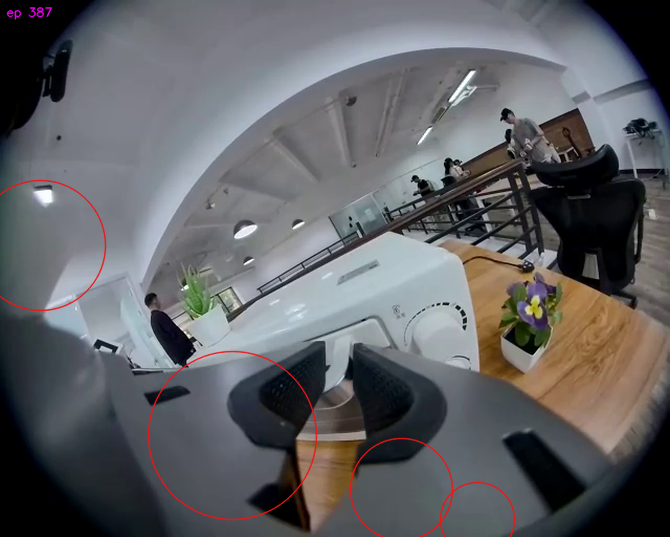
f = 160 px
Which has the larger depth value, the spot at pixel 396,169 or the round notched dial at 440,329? The spot at pixel 396,169.
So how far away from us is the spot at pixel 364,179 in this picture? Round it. 5.1 m.
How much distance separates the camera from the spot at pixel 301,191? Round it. 5.2 m.
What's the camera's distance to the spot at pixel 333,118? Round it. 2.7 m.
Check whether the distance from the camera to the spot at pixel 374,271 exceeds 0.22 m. No.
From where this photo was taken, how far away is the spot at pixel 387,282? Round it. 0.1 m.
